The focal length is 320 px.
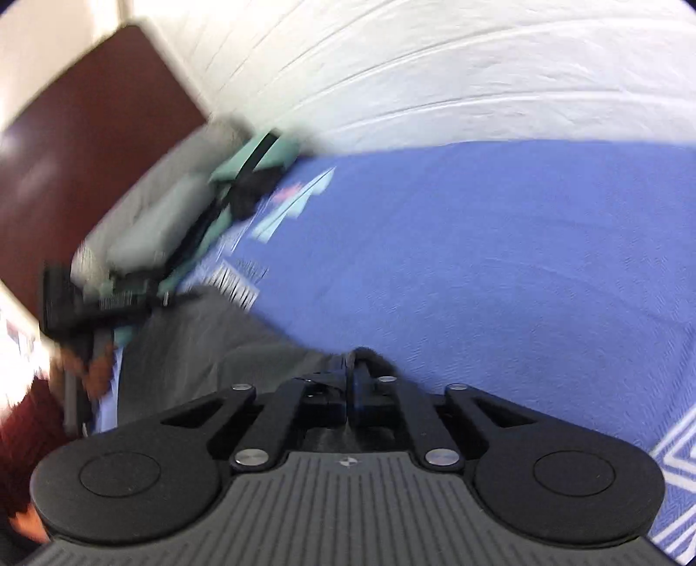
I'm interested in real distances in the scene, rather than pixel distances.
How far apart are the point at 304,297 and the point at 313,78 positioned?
16.50 inches

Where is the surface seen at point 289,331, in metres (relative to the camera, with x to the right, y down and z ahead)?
(-0.052, 0.042, 0.276)

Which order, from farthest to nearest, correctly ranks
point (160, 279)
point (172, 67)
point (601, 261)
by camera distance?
point (172, 67), point (160, 279), point (601, 261)

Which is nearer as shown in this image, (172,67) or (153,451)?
(153,451)

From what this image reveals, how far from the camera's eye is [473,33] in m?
0.256

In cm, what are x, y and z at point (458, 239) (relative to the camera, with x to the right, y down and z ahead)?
(8.4, -3.3, 23.4)

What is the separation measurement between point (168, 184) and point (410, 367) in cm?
80.1

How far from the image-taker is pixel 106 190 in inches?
28.64

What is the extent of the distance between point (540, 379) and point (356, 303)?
15.0 cm

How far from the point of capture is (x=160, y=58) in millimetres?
689

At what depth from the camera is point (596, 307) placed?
135 millimetres

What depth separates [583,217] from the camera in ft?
0.574

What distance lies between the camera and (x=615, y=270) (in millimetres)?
138

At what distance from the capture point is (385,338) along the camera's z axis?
0.211 m

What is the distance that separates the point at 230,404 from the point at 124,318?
10.54 inches

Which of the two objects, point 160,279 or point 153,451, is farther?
point 160,279

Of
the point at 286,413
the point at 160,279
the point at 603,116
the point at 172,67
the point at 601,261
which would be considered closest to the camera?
the point at 286,413

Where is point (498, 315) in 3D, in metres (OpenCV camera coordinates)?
(0.087, 0.019, 0.172)

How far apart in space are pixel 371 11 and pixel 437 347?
40.8 cm

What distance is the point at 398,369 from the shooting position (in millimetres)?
188

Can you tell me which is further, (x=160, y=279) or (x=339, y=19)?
(x=160, y=279)

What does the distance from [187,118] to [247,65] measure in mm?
364

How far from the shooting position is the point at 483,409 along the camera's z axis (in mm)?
77
